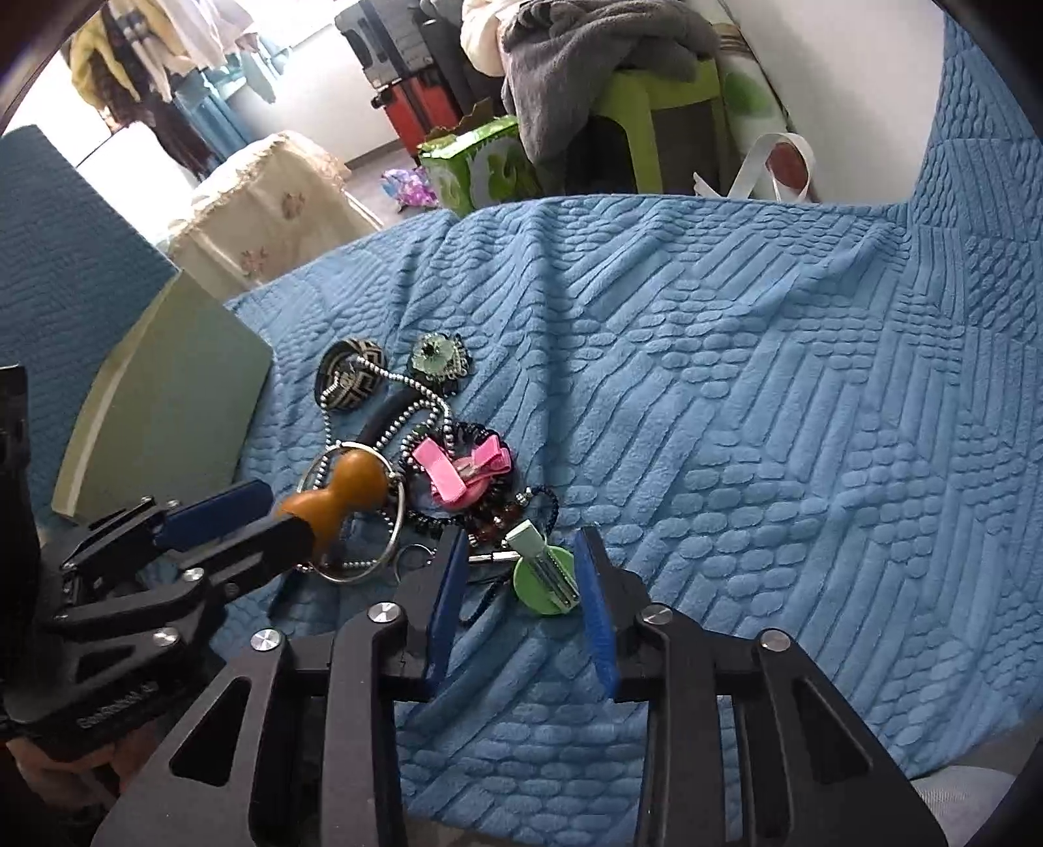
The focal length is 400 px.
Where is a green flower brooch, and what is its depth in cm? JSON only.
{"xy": [439, 356], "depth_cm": 19.2}
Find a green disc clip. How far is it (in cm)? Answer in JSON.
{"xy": [545, 577], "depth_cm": 12.9}
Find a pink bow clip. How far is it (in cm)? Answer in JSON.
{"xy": [467, 466], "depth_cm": 15.5}
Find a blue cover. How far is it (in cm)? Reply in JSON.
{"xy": [750, 404], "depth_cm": 14.9}
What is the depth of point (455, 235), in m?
0.258
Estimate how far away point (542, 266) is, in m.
0.211
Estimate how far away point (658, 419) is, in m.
0.156
